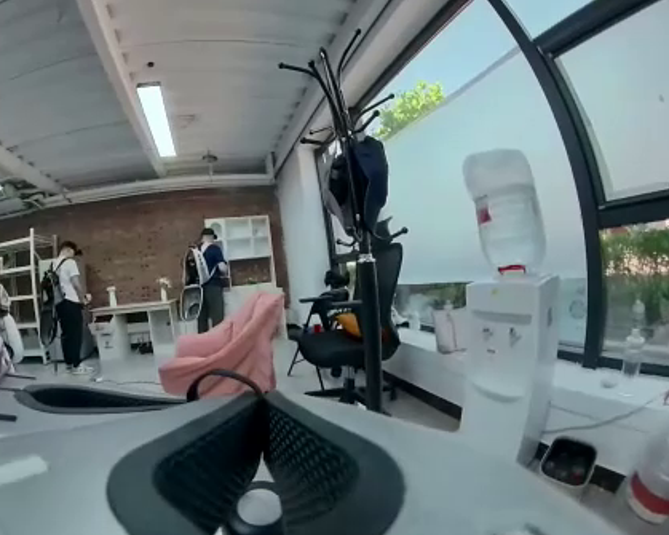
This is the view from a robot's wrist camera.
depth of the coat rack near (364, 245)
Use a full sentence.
Relative to the camera, the coat rack near (364, 245) sits at a depth of 0.71 m.
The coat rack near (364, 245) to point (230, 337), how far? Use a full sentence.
Between the coat rack near (364, 245) and point (230, 337), the distance is 1.18 m.
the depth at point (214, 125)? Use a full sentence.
The camera is separated from point (214, 125) by 2.45 m.
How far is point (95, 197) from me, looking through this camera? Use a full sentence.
Measured from the camera, point (95, 197) is 2.38 m away.
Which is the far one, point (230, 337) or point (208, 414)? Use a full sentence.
In this photo, of point (230, 337) and point (208, 414), the more distant one is point (230, 337).
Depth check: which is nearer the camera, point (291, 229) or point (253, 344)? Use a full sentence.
Of point (291, 229) and point (253, 344), the shallower in depth is point (253, 344).
